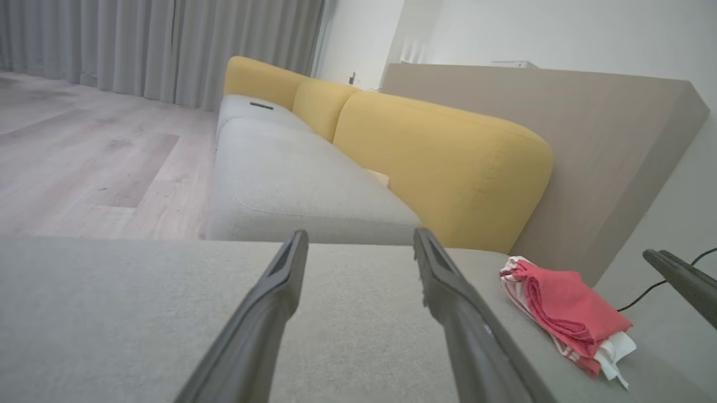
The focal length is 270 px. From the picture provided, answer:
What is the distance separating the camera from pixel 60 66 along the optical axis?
248.1 centimetres

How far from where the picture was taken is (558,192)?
32.66 inches

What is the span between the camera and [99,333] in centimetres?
21.0

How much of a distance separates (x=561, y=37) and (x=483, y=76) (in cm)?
36.8

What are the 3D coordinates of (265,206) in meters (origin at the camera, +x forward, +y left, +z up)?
(0.600, 0.203, 0.017)

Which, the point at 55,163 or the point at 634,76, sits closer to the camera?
the point at 634,76

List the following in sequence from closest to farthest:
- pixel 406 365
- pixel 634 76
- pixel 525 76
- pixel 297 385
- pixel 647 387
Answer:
pixel 297 385, pixel 406 365, pixel 647 387, pixel 634 76, pixel 525 76

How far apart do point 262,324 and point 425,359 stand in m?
0.258

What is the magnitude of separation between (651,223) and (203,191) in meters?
1.742

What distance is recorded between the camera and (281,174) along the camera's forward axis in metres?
0.737

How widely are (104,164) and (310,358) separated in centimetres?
159.9

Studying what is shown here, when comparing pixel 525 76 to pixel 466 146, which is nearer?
pixel 466 146

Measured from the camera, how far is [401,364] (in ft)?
0.864

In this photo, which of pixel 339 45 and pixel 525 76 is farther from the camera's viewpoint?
pixel 339 45

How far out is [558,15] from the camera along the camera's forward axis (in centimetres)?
111.6

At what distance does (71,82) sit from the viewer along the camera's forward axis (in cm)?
255.2

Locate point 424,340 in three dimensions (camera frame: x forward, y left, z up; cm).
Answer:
(30.0, -7.4, -13.9)

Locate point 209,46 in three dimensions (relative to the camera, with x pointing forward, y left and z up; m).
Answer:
(2.912, 1.614, 1.830)

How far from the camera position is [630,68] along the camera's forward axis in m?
0.887

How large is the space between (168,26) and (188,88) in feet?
1.986

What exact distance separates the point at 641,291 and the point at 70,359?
1291 millimetres

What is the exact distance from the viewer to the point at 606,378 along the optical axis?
0.337m

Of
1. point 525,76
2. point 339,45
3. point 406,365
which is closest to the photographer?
point 406,365
